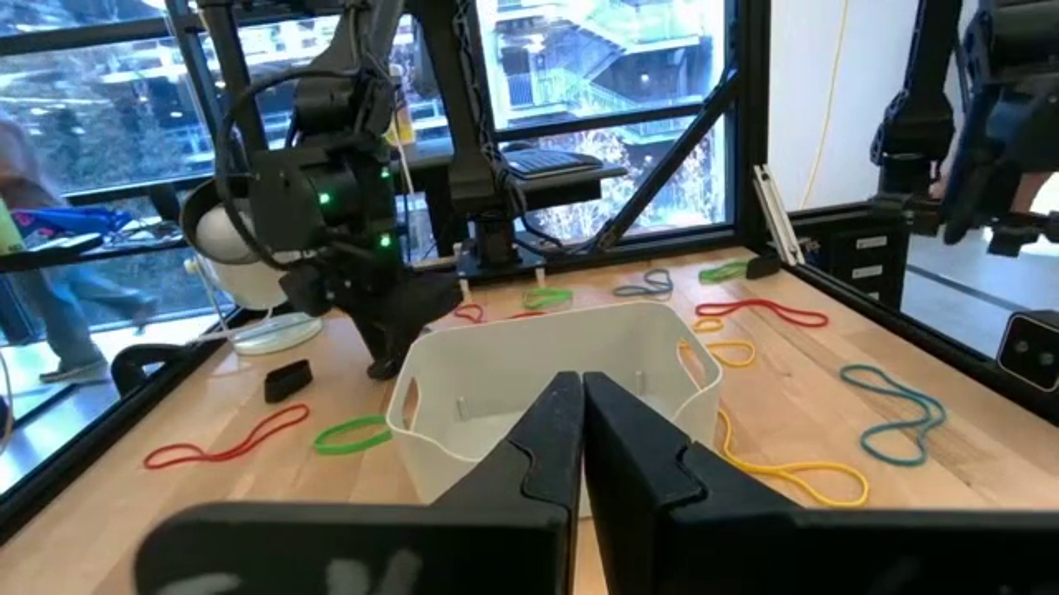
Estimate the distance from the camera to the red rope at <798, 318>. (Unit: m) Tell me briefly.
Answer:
It's 0.535 meters away.
